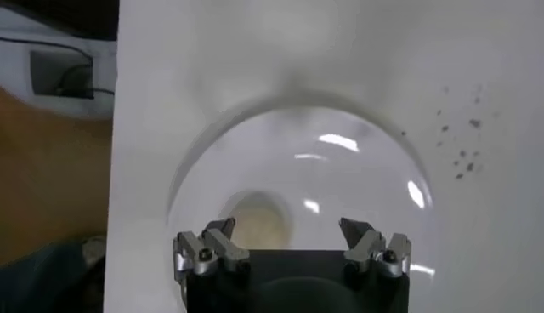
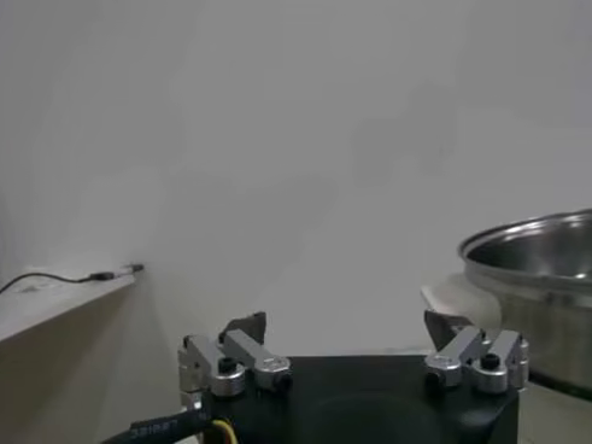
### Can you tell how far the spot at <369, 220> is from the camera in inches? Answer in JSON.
{"value_in": 25.9}

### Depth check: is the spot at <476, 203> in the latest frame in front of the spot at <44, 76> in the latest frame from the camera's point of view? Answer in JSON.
{"value": true}

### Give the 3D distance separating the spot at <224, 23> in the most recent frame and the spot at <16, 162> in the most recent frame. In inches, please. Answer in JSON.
{"value_in": 17.8}

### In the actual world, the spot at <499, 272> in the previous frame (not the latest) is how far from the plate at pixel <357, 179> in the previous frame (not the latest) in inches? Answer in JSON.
{"value_in": 9.5}

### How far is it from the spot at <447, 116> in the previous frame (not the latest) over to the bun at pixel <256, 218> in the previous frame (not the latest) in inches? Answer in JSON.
{"value_in": 10.8}

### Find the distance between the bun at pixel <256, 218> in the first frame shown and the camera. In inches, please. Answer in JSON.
{"value_in": 13.1}

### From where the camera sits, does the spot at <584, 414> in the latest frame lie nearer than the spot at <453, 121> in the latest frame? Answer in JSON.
{"value": true}

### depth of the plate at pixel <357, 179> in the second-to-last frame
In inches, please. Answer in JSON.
{"value_in": 13.4}

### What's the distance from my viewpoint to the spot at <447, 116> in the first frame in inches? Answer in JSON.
{"value_in": 14.0}

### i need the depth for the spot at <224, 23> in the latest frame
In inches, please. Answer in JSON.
{"value_in": 26.1}

